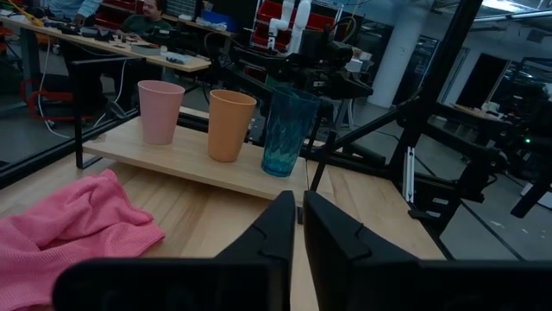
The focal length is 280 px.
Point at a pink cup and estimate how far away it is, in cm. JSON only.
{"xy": [161, 94], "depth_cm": 48.7}
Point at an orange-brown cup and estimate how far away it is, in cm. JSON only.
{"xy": [233, 104], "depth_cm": 47.4}
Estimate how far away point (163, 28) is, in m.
2.25
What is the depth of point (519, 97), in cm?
413.0
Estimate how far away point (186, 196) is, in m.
0.48
